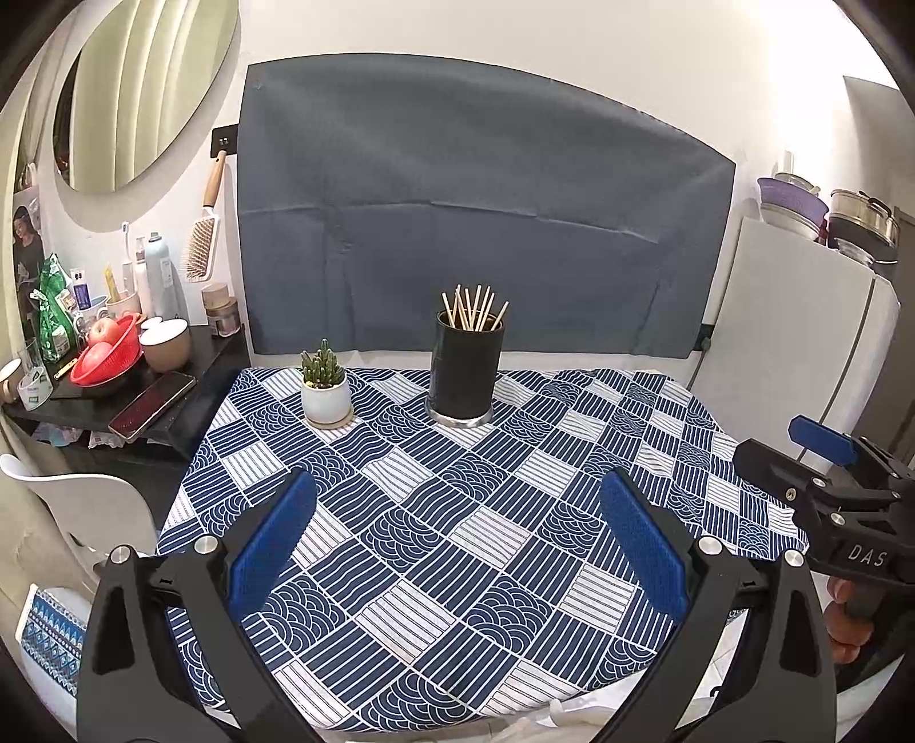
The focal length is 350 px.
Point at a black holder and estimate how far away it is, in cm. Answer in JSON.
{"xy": [465, 375], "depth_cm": 52.3}
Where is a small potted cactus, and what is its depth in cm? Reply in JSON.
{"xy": [325, 384], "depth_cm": 49.9}
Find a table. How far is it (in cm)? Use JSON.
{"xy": [572, 600], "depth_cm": 31.0}
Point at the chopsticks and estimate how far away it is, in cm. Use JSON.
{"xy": [473, 309], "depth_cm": 57.0}
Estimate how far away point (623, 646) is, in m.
0.254
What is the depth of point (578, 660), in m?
0.245
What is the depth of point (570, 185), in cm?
61.7
